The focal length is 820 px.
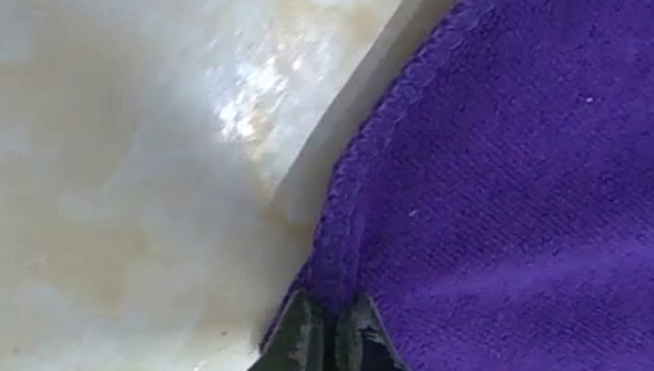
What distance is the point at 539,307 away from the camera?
173 millimetres

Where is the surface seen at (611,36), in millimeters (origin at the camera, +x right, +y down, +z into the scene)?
(54, -28, 154)

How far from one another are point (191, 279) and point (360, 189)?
0.033m

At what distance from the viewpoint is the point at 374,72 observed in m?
0.136

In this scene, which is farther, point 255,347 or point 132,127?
point 255,347

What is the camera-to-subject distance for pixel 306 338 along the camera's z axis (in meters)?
0.119

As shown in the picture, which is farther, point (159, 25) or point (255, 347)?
point (255, 347)

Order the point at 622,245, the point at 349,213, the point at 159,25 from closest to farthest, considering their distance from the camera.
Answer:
the point at 159,25, the point at 349,213, the point at 622,245

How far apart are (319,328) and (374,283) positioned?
0.030 metres

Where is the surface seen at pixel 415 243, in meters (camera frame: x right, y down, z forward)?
(0.017, 0.011, 0.153)

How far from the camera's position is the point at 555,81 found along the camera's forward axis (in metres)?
0.153

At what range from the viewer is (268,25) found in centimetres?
12.6

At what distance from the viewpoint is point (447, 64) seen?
0.464 ft

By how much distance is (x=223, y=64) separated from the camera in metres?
0.125

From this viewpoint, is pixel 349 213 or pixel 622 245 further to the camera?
pixel 622 245

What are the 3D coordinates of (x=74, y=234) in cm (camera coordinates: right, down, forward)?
(-3.9, 0.8, 12.7)

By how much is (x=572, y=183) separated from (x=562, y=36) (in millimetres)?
30

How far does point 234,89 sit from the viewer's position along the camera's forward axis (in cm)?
12.8

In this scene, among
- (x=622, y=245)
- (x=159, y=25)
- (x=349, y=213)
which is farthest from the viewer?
(x=622, y=245)

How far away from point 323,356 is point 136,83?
0.159ft

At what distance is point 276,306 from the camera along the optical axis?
148mm

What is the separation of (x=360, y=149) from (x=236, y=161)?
0.022m

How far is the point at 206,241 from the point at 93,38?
0.039 m
